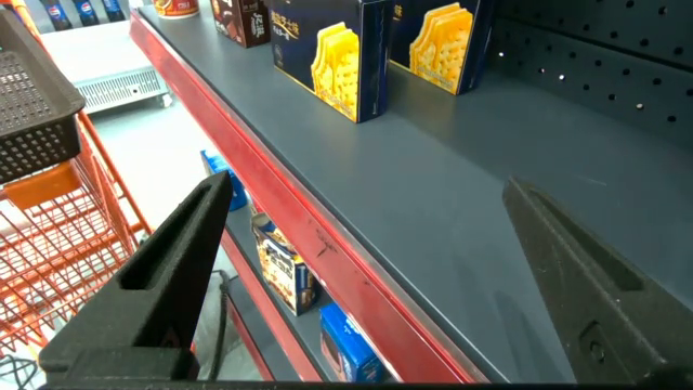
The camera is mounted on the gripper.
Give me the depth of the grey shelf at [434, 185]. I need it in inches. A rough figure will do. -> Around 11 inches.
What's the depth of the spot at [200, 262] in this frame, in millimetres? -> Depth: 93 millimetres.
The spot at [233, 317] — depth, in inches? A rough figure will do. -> About 42 inches.
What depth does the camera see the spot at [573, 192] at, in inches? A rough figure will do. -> Roughly 11 inches.
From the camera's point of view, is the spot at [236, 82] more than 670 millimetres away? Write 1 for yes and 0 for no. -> 0
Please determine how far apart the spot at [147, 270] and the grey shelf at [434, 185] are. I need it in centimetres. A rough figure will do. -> Somewhere around 24 centimetres.
